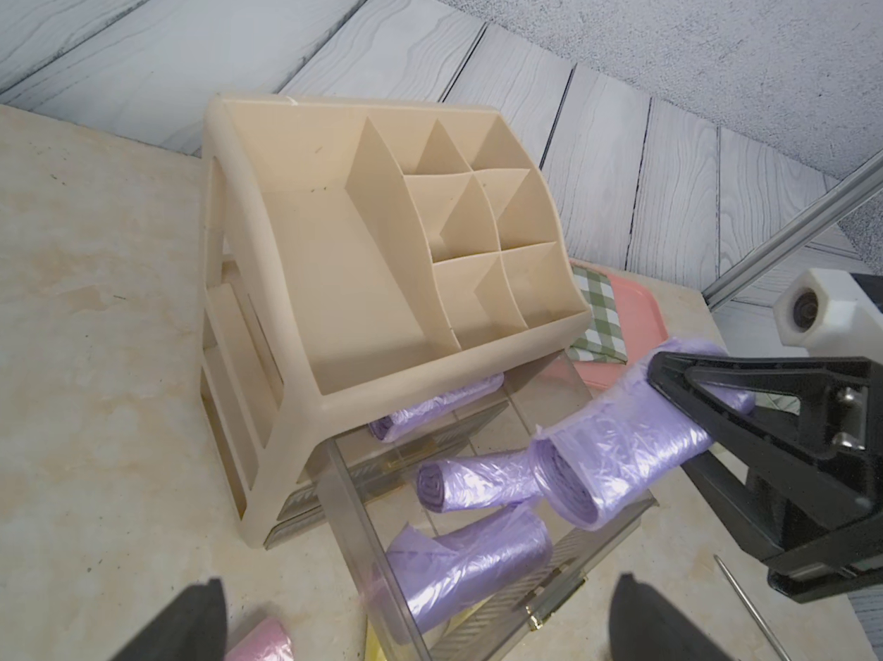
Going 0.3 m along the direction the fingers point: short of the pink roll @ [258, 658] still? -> No
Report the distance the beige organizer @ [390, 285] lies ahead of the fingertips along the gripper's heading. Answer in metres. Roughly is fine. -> Still 0.20 m.
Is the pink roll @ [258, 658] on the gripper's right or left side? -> I'd say left.
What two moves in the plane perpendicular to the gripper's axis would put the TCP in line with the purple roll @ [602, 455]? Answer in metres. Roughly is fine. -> Go 0.08 m right and 0.05 m down.
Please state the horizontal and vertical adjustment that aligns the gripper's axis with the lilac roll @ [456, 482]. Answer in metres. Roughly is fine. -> Move the gripper 0.03 m right and 0.10 m down.
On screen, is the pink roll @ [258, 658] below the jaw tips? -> Yes.
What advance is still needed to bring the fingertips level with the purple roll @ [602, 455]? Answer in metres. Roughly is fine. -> I'd say 0.09 m.
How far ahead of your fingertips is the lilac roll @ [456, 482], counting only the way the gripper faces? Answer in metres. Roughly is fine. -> 0.14 m.
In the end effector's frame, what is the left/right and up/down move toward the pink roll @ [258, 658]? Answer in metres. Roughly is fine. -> Aligning the claw with the pink roll @ [258, 658] in gripper coordinates takes 0.10 m left and 0.26 m down.
